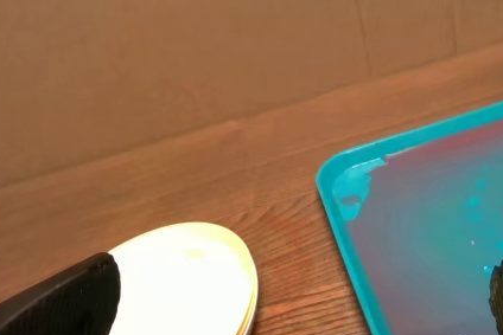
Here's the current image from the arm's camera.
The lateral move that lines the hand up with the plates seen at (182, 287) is 10.7 centimeters to the left.
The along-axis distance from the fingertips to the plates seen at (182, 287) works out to 16.7 centimeters.
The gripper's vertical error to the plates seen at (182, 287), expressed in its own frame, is 18.6 centimeters down.
